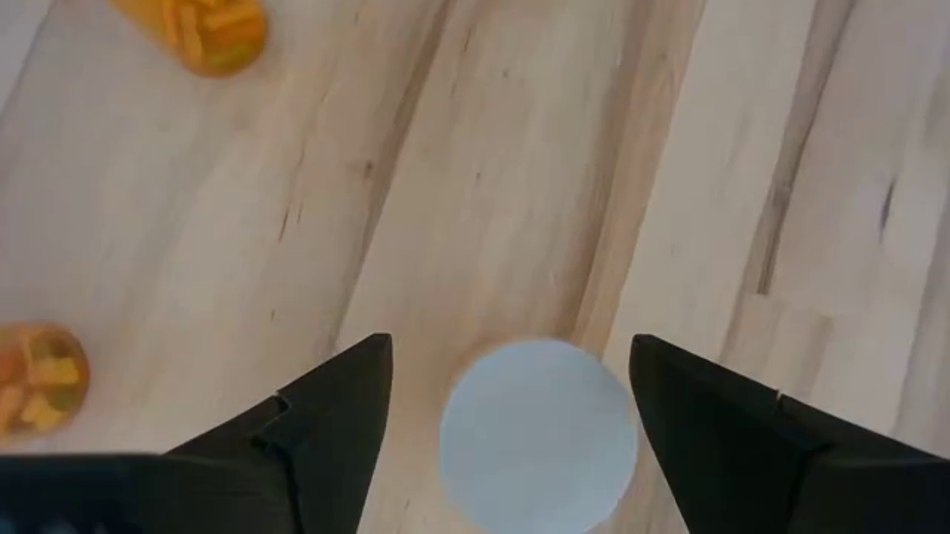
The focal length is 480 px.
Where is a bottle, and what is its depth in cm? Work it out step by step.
Position in the image: (45, 365)
Opposite edges: (44, 324), (44, 433)
Span in the image = 433 - 324 = 109 px
Real span ≈ 3.7 cm
Depth = focal length · real span / span in the image = 480 · 3.7 / 109 = 16.3 cm
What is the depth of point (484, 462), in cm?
10.6
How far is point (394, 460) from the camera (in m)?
0.167
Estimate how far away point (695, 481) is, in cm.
8.1
